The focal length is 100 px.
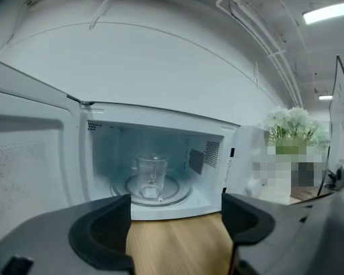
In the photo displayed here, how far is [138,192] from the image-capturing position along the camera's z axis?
0.25m

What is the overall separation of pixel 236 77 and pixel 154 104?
68.13 inches

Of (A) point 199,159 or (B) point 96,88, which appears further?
(A) point 199,159

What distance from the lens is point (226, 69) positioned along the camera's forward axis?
1206mm

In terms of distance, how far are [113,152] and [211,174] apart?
350 millimetres

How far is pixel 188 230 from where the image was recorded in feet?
0.58

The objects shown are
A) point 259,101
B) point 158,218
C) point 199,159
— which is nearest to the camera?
point 158,218

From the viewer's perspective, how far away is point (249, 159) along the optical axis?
7.62 inches

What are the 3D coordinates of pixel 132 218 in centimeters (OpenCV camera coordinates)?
(-8.9, 17.7, 17.8)

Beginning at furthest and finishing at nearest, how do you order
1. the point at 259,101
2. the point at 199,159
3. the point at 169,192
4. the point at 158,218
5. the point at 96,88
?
1. the point at 259,101
2. the point at 199,159
3. the point at 169,192
4. the point at 158,218
5. the point at 96,88

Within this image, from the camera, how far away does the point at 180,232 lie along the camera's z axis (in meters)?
0.17

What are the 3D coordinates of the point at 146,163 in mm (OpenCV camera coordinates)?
(-57, 57, 218)

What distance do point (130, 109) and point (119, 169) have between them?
309 mm

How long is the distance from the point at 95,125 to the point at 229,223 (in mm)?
258

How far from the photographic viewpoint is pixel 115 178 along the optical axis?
300 mm

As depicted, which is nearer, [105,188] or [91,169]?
[91,169]

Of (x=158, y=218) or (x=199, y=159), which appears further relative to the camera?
(x=199, y=159)

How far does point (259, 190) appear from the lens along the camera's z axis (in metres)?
0.19

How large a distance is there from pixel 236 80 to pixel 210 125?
1.63 m

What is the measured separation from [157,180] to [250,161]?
0.23m

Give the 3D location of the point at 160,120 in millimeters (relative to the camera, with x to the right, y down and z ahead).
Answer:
(-20, -31, 180)

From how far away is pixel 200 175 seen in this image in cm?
29.7

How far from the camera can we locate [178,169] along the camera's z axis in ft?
1.50
